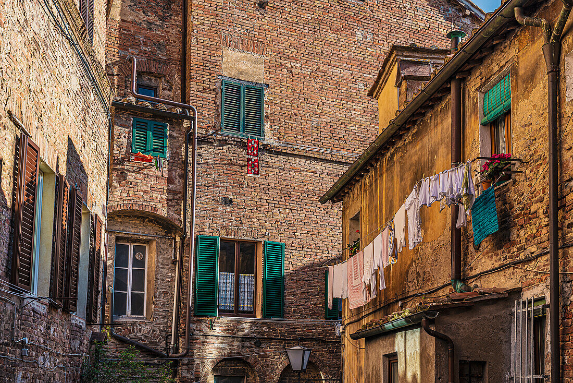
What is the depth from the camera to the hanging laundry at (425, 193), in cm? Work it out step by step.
Edges: (426, 177), (426, 205)
Actual size parallel to the image plane ≈ 37.6 cm
Size in the image = 205 - 177 = 28 px
Focal length ≈ 710 px
Distance = focal length · actual size / size in the image = 710 · 37.6 / 28 = 953.4 cm
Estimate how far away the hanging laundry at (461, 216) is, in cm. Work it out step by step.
Edges: (461, 204), (458, 228)
Actual size parallel to the image plane ≈ 31.4 cm
Size in the image = √((461 - 458)² + (228 - 204)²) = 24 px
Distance = focal length · actual size / size in the image = 710 · 31.4 / 24 = 928.9 cm
